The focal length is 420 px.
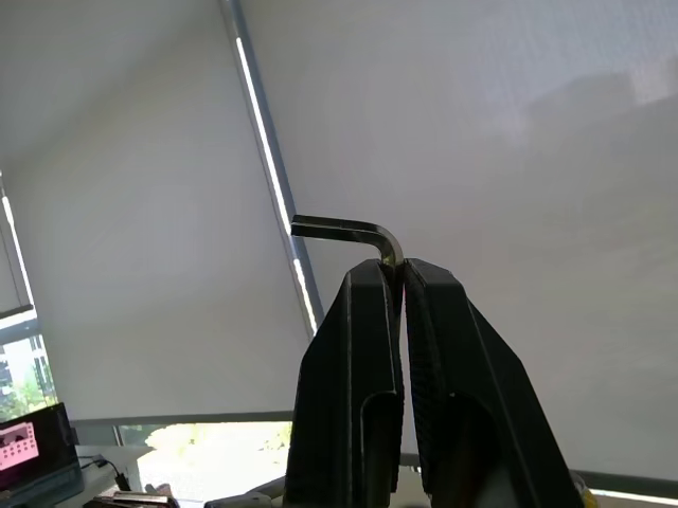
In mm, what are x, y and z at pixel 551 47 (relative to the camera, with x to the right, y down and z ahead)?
(272, -261, 520)

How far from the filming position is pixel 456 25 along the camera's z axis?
57.4cm

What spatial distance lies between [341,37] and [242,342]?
0.617 meters

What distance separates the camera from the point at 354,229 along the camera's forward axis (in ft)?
0.357

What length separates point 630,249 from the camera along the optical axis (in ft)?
1.675

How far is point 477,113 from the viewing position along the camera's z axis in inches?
22.87

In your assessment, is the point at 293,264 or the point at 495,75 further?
the point at 293,264

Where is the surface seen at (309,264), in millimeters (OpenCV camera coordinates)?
(-47, 18, 794)

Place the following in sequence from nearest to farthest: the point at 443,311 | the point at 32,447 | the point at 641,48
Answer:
the point at 443,311 → the point at 641,48 → the point at 32,447

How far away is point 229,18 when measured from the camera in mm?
775

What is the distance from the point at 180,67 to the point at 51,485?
3.189ft

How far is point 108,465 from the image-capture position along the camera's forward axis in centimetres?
100.3

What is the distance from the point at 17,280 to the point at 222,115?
3.082ft

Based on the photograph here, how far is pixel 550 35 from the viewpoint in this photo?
518 mm

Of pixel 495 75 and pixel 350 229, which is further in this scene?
pixel 495 75

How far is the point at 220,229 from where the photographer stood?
0.872 metres

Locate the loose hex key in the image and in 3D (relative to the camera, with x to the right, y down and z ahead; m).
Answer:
[339, 228], at (0.001, -0.007, 0.110)
